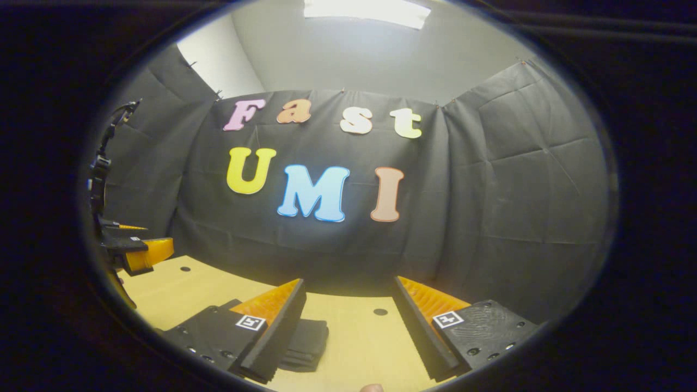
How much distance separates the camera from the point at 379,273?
818mm

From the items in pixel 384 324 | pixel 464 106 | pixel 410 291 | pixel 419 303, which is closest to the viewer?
pixel 419 303

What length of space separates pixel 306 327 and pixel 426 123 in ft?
4.230

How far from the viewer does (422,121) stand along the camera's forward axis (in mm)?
959

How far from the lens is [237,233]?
0.797 m

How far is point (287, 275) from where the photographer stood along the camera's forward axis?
0.777m

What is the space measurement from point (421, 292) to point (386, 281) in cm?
82.6

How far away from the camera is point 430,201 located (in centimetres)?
84.7

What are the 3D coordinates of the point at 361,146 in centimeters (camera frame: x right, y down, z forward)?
(6.8, -33.6, 91.0)

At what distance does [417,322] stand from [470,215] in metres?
0.763

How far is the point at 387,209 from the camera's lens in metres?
0.861

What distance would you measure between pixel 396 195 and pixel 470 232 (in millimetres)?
429

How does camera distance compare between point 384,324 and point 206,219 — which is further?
point 206,219

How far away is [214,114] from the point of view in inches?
36.51

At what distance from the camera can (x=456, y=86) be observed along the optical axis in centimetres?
99.3

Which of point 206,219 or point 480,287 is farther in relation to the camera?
point 206,219

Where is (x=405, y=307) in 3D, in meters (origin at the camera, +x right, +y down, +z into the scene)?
(0.040, 0.086, 0.098)
